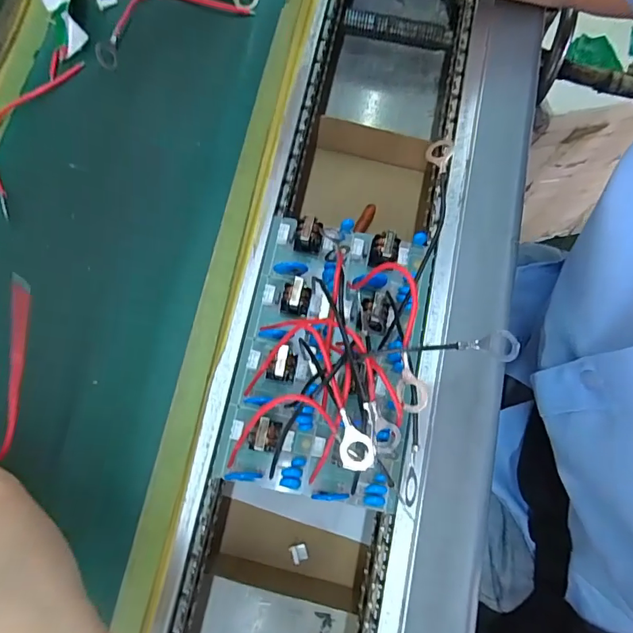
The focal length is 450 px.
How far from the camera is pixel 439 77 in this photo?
444mm

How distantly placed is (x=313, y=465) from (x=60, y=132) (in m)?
0.259

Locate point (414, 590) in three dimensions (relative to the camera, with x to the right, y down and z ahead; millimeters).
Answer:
(49, 137, 216)

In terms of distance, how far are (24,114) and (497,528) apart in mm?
460

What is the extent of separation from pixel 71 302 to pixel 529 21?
13.86 inches

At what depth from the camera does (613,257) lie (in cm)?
23.6

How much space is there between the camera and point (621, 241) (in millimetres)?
231

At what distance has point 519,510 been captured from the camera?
1.175ft

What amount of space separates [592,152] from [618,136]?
0.127 ft

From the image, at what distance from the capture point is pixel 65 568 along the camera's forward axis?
0.149m

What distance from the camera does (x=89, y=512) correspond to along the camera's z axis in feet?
0.744

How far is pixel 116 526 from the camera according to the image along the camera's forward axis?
0.226 metres

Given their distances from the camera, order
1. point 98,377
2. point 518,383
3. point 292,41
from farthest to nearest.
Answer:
point 518,383
point 292,41
point 98,377

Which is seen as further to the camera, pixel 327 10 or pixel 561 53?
pixel 561 53

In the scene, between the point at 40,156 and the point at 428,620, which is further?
the point at 40,156

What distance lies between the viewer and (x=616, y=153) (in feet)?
2.476

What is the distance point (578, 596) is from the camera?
1.107 ft

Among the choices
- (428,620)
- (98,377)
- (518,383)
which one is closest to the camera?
(428,620)

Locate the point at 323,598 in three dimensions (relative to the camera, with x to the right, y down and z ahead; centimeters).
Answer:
(0.5, 19.0, 29.1)

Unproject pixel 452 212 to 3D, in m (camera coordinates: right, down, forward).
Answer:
(0.084, -0.064, 0.281)

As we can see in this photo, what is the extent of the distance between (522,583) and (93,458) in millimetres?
348

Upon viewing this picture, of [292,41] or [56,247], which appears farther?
[292,41]

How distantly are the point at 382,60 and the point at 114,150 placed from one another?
298 millimetres
